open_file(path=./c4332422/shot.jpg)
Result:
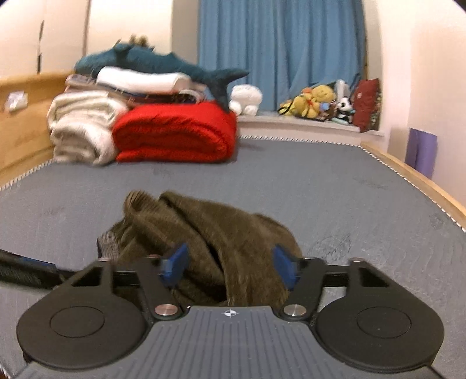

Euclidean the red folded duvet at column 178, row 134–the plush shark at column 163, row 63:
47.5 cm
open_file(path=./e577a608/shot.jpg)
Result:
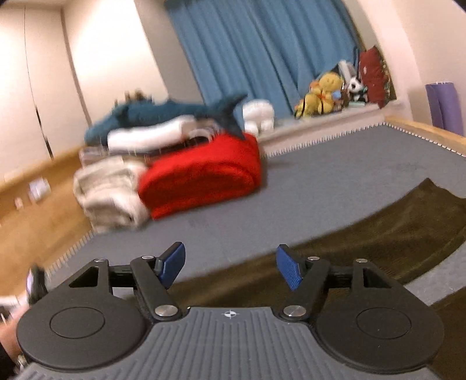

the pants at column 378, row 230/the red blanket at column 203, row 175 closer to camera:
The pants
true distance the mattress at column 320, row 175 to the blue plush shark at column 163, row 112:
84.8 cm
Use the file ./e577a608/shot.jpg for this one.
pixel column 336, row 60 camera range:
154.5 cm
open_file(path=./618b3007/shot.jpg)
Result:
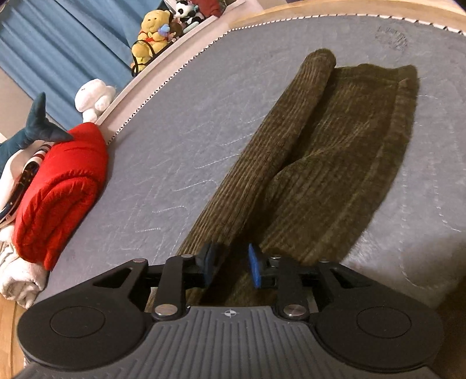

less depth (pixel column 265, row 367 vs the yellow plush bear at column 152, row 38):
Pixel column 265, row 367
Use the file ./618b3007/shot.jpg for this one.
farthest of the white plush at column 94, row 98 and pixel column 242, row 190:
The white plush at column 94, row 98
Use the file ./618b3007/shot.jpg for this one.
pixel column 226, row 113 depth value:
38.5 cm
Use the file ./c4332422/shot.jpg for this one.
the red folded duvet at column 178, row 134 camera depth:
93.7 cm
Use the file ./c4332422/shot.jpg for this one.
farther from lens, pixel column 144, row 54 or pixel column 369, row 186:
Pixel column 144, row 54
